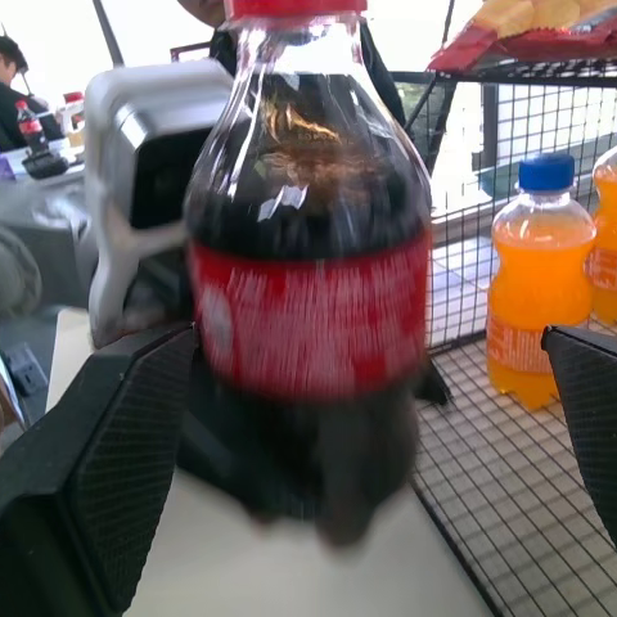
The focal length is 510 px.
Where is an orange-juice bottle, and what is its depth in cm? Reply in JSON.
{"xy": [543, 232], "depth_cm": 28.7}
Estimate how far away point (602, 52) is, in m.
0.190
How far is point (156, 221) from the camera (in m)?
0.151
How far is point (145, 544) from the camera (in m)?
0.073
